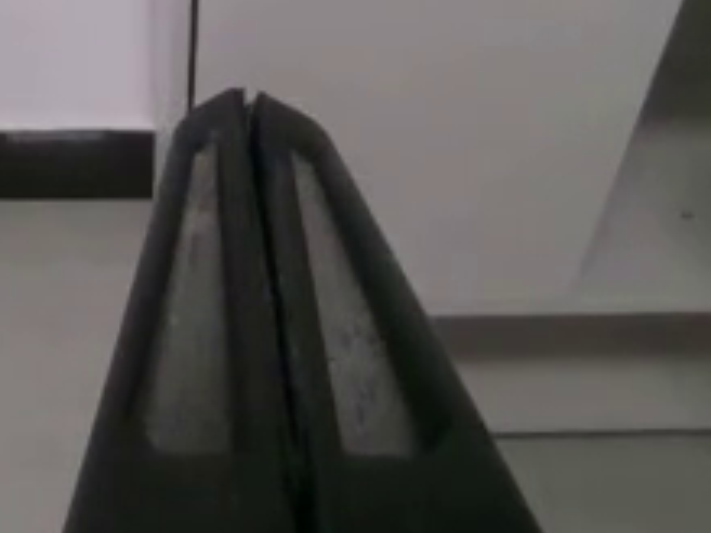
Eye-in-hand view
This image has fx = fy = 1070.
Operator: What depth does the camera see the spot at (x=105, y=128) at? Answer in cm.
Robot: I'd estimate 62.9 centimetres.
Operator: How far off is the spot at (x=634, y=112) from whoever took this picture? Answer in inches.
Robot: It's about 18.0 inches away.
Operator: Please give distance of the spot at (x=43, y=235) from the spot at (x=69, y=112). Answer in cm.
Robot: Roughly 7.9 centimetres in a straight line.
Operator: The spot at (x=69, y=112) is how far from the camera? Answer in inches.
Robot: Its depth is about 24.4 inches.
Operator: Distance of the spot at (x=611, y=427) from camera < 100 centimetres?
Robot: yes
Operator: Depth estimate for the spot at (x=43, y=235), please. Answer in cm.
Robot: Roughly 63.4 centimetres from the viewpoint.
